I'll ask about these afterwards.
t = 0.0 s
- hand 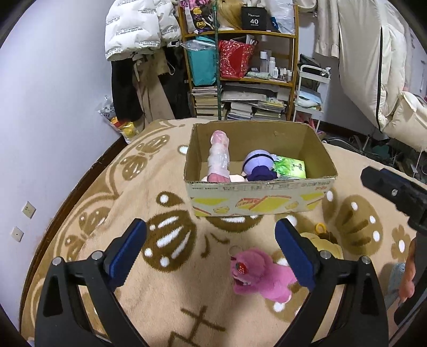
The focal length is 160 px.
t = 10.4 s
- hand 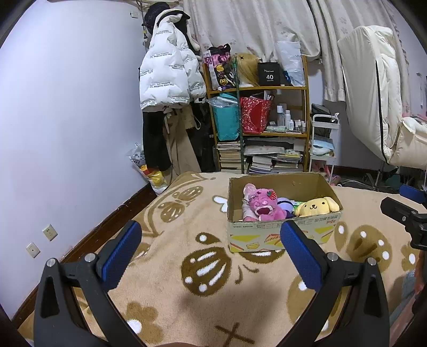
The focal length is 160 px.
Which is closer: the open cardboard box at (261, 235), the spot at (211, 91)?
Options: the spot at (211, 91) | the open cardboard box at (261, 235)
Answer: the open cardboard box at (261, 235)
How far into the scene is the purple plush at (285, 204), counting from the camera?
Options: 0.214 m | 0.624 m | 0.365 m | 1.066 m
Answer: 0.365 m
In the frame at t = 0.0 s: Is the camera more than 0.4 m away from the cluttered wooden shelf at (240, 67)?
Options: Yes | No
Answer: Yes
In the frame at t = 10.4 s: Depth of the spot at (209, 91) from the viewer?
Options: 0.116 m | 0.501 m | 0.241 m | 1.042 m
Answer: 1.042 m
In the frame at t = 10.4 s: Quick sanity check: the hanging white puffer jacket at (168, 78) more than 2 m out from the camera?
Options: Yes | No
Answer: No
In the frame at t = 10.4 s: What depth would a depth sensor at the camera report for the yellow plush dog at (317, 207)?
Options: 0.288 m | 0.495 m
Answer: 0.288 m
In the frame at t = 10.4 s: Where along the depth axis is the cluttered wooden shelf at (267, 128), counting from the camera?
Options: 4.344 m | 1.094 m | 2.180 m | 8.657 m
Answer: 1.094 m
